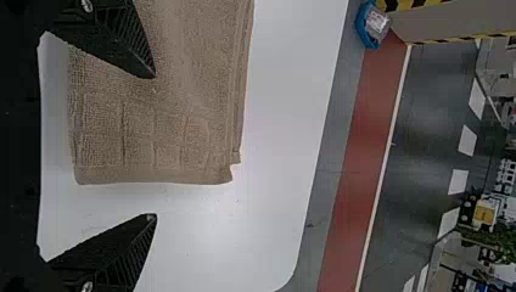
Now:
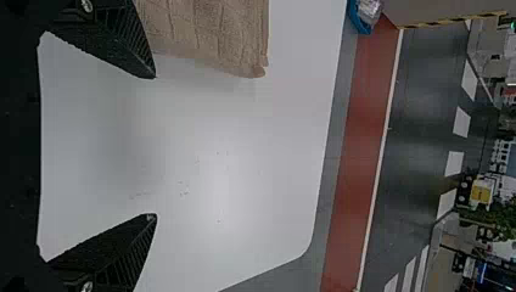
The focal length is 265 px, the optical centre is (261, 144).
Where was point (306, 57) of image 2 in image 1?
[297, 78]
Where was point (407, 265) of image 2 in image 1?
[405, 283]
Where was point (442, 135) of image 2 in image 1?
[447, 153]
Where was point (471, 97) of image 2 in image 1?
[478, 117]
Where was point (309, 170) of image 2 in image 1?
[296, 197]
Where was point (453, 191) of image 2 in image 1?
[456, 210]
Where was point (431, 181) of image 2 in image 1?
[433, 199]
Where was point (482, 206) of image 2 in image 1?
[485, 226]
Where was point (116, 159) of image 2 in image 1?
[69, 189]
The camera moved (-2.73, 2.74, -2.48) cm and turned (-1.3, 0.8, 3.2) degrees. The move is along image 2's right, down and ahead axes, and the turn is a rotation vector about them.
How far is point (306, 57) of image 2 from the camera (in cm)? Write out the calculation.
In image 1: (297, 78)
Lens distortion: small
Corrected for the turn = (297, 78) rotated by (1.3, -0.8, -3.2) degrees = (290, 70)
Disparity in x = 290 − 306 = -16 px
Pixels from centre = 290 − 261 = 29 px
Depth = (focal length × move right − pixels from centre × move ahead) / disparity = (265 × (-2.73) − 29 × (-2.48)) / (-16) = (-723.45 − (-71.92)) / (-16) = -651.53 / (-16) = 40.7 cm
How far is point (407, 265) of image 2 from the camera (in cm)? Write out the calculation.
In image 1: (405, 283)
Lens distortion: small
Corrected for the turn = (405, 283) rotated by (1.3, -0.8, -3.2) degrees = (406, 266)
Disparity in x = 406 − 407 = -1 px, too small to triangulate
Depth ≈ 448.4 cm
